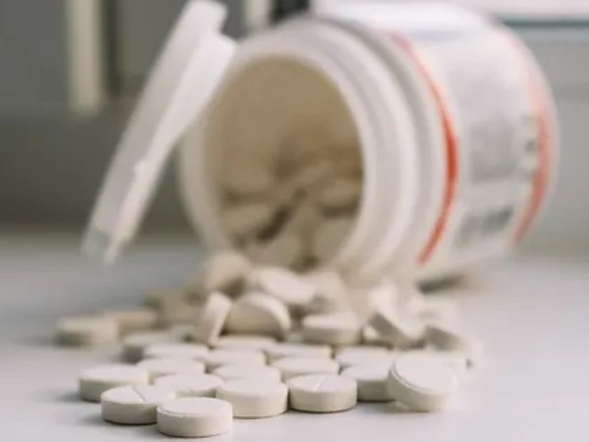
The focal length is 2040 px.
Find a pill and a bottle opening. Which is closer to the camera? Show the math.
Pill: at (133, 403), depth ≈ 30.3 cm
Bottle opening: at (284, 163), depth ≈ 41.7 cm
Compare the depths: 30.3 < 41.7
Closer: pill
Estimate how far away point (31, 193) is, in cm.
48.2
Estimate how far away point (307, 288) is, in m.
0.359
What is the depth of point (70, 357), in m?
0.343
